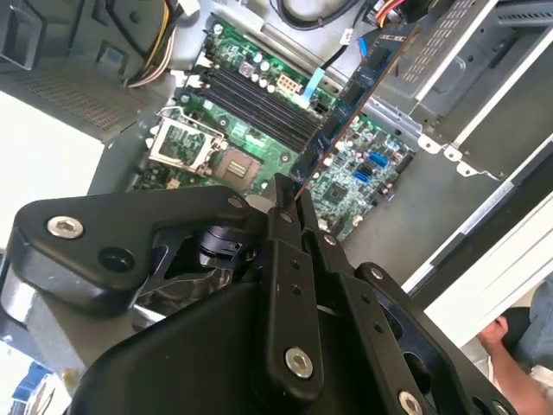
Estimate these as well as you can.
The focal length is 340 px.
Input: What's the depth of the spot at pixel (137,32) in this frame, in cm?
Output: About 31.8 centimeters
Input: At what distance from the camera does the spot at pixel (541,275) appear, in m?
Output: About 0.484 meters
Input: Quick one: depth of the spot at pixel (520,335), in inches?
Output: About 44.0 inches
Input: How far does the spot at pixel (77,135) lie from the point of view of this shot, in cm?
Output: About 21.1 centimeters
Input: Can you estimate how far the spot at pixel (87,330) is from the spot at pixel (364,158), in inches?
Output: About 13.4 inches
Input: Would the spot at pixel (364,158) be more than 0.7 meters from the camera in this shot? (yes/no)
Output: No
